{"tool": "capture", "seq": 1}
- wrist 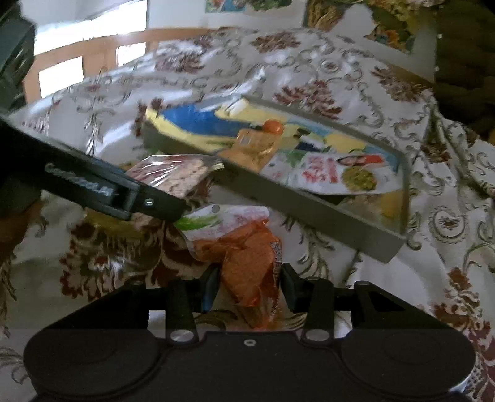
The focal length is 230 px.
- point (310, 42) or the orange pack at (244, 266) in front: The orange pack at (244, 266).
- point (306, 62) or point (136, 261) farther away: Point (306, 62).
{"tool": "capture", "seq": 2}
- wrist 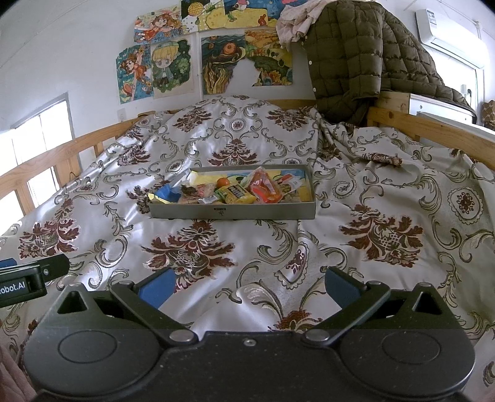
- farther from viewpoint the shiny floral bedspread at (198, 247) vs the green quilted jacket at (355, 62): The green quilted jacket.
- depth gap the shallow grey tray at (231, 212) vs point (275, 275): 0.159 m.
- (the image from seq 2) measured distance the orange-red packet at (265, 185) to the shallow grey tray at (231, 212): 0.088 m.
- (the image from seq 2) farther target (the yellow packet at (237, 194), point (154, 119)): Point (154, 119).
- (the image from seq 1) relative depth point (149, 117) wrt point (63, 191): 0.215 m.
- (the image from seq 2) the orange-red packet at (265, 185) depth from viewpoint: 0.465 m.
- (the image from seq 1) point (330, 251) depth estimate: 0.206 m.
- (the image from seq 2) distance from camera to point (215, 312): 0.254 m.
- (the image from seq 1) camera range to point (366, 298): 0.073 m.
